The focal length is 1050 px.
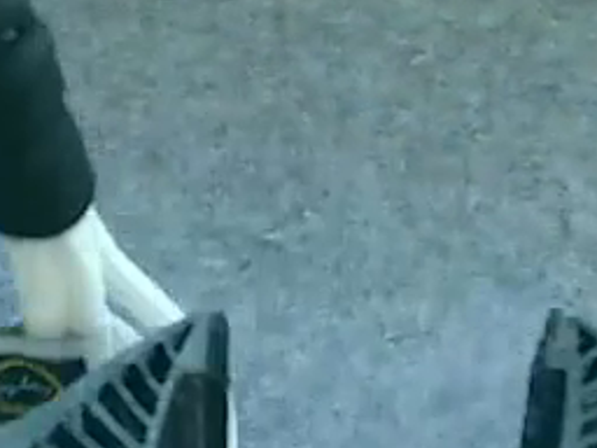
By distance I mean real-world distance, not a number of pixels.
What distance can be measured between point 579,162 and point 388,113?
0.07 m

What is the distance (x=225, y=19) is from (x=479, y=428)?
175mm

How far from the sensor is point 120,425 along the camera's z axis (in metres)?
0.11

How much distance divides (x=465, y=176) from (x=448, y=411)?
8.4 cm

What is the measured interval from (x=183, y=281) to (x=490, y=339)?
3.65 inches

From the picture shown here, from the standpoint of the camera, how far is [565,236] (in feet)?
1.09

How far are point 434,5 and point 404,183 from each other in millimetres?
85

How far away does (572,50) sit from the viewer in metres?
0.38

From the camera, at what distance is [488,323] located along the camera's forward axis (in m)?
0.31

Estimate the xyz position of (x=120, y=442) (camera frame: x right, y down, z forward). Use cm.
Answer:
(-1.8, 2.2, 11.0)

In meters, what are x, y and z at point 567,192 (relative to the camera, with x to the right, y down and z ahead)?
(0.088, -0.010, 0.342)

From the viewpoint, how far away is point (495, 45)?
0.38 meters

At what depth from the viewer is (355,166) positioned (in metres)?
0.34

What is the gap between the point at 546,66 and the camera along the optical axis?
1.225 feet

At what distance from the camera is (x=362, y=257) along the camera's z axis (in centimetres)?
32.5

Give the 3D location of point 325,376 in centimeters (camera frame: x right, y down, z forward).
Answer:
(0.8, 4.3, 30.2)

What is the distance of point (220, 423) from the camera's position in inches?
5.00
